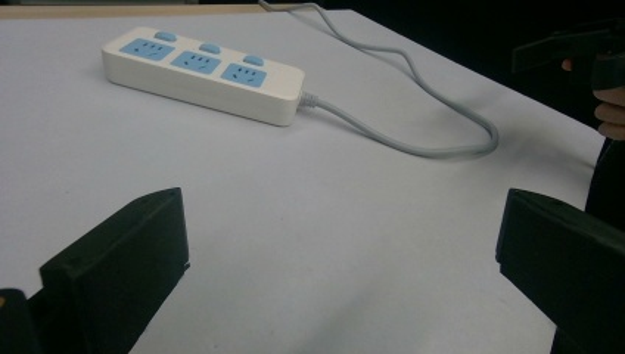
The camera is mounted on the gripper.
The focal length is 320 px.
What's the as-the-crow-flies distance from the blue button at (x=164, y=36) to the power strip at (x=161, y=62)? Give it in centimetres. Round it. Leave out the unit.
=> 5
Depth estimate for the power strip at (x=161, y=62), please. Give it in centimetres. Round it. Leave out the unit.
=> 26
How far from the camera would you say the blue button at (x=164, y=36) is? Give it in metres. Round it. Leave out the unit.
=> 0.29
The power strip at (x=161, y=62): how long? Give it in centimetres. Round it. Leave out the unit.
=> 17
